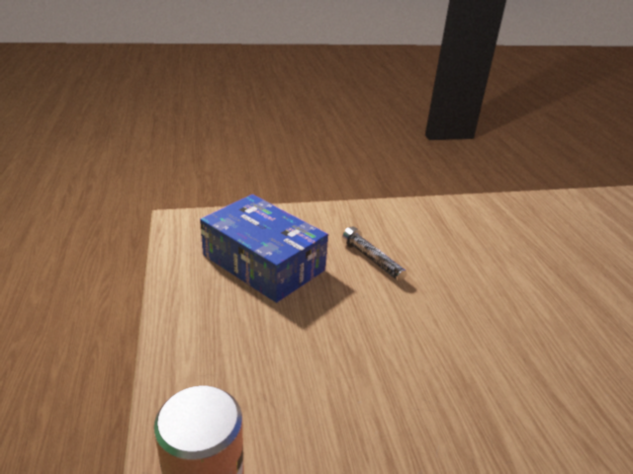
The surface at (309, 225) — depth? (Unit: centimeters) about 74.2 centimeters
The surface at (465, 453) — depth? (Unit: centimeters) about 52.9 centimeters
The surface at (290, 237) — depth? (Unit: centimeters) about 71.5 centimeters
